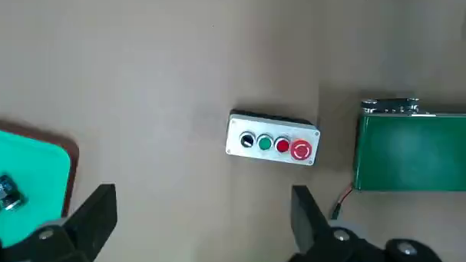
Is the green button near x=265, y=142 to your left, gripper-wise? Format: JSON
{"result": false}
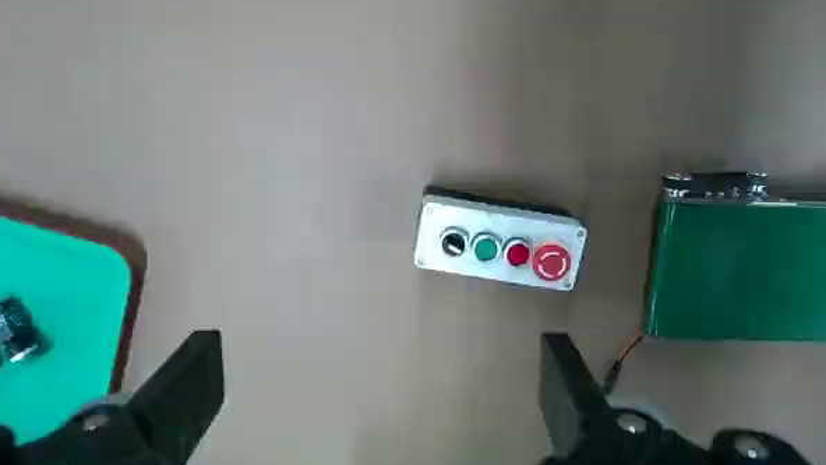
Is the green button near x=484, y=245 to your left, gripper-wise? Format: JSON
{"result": false}
